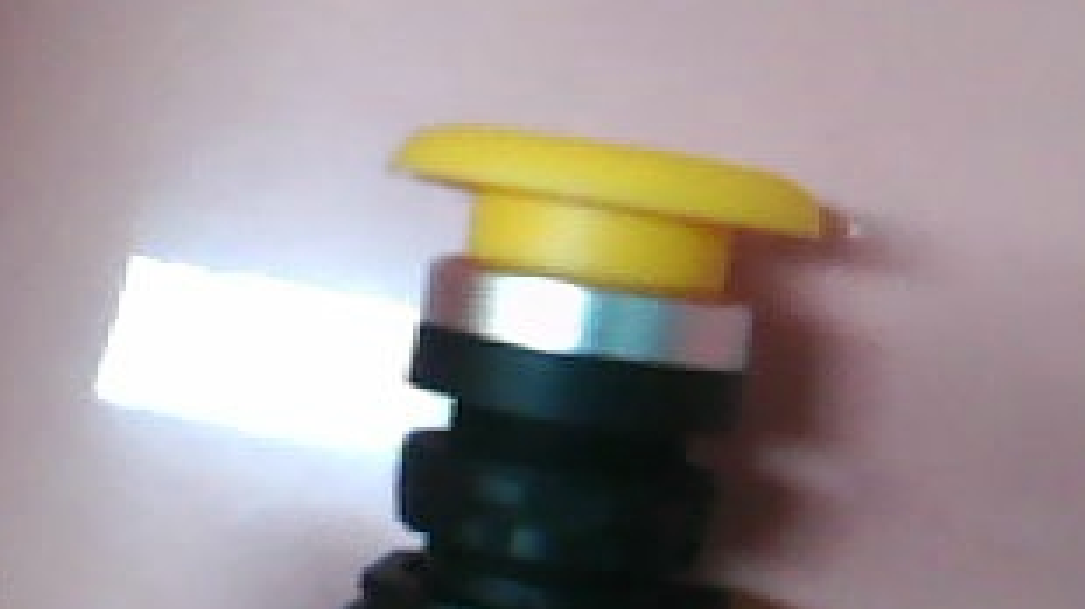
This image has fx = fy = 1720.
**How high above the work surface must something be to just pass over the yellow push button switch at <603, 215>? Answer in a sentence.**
It reaches 0.033m.

